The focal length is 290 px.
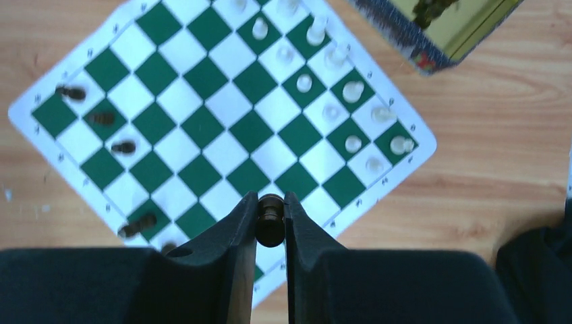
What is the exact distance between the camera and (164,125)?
0.311m

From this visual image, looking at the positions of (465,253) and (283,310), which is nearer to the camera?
(465,253)

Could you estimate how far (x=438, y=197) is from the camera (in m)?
0.324

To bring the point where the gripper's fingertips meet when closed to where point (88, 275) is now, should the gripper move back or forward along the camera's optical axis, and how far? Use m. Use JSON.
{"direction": "back", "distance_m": 0.117}

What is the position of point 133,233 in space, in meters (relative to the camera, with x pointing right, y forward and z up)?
(-0.154, 0.297, -0.076)

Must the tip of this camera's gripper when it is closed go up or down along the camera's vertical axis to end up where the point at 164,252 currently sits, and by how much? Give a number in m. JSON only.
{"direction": "down", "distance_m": 0.083}

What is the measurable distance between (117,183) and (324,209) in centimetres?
22.7

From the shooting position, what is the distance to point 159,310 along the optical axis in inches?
1.50

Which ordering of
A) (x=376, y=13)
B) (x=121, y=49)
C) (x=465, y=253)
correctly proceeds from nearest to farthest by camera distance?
(x=465, y=253) → (x=376, y=13) → (x=121, y=49)

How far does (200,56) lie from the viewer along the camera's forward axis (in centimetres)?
30.8

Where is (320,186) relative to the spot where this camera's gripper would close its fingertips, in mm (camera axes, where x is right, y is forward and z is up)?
(47, 170, -10)

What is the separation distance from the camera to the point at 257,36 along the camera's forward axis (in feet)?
1.006

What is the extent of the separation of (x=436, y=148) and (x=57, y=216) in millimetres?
424

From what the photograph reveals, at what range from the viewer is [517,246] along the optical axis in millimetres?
308

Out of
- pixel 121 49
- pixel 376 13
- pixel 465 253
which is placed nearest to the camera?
pixel 465 253

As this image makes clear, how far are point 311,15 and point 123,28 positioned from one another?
20.0cm

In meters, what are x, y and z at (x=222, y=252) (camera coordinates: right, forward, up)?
(-0.015, 0.072, -0.023)

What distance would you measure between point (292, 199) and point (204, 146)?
206 millimetres

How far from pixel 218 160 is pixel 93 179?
138mm

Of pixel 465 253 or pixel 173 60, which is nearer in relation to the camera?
pixel 465 253

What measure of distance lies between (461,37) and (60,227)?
0.486m

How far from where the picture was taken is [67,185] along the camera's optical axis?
31.4cm

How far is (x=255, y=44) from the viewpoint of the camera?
308mm

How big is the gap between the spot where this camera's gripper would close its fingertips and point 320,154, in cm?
17.6

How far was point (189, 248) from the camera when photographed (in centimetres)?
7.7

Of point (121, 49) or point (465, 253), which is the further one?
point (121, 49)

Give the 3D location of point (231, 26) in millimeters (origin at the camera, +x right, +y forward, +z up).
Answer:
(-55, 307, 141)
